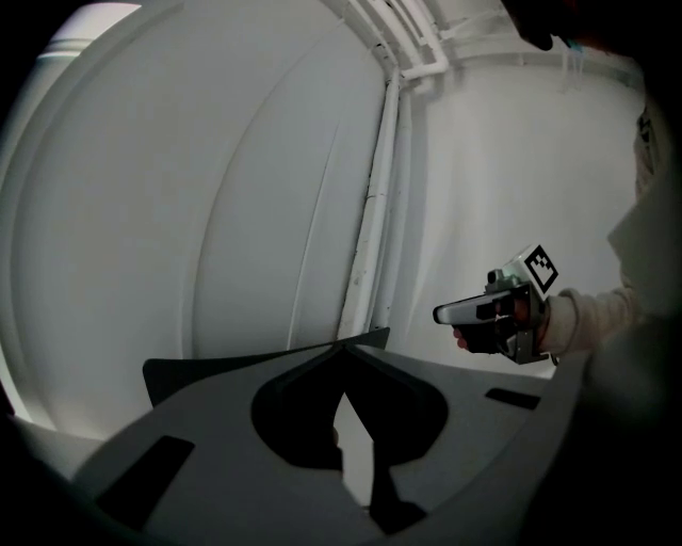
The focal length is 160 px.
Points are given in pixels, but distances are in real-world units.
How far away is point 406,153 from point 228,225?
3.418ft

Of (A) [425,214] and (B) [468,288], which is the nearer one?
(B) [468,288]

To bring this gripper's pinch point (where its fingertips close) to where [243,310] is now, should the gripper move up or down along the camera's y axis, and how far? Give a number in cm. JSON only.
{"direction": "down", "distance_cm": 4.9}

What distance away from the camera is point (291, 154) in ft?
1.294

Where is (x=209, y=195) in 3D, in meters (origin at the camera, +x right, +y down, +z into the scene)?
(-0.286, -0.163, 0.270)

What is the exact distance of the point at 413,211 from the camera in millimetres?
1002

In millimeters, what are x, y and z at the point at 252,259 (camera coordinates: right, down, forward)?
(-225, -29, 372)

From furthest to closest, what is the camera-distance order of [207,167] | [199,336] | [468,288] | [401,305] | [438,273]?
[401,305] > [438,273] > [468,288] > [199,336] > [207,167]

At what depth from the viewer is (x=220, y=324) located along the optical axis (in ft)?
1.069

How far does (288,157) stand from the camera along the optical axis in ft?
1.279

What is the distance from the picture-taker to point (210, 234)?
0.951ft

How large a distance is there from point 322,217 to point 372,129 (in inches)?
23.34

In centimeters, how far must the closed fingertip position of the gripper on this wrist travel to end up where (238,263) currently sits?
35.7

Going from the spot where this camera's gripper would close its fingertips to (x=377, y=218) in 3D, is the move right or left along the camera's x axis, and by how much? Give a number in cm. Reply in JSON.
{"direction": "right", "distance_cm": 13.5}

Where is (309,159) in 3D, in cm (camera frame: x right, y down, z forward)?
(-10.2, -35.2, 44.2)

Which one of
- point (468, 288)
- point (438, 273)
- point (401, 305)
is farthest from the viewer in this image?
point (401, 305)

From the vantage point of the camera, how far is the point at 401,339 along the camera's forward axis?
951 mm

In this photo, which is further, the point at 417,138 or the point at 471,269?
the point at 417,138

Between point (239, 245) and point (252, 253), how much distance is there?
3.7 cm

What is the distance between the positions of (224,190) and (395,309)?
1.025 metres

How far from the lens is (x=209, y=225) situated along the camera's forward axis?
285 mm

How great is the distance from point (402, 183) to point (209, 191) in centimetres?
87.6

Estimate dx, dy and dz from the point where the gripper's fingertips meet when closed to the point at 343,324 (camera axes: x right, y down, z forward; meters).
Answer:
(-0.001, 0.167, 0.528)

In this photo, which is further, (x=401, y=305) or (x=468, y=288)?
(x=401, y=305)

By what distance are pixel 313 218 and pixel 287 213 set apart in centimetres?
9.5

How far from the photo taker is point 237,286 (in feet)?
1.152

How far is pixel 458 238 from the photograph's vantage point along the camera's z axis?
32.37 inches
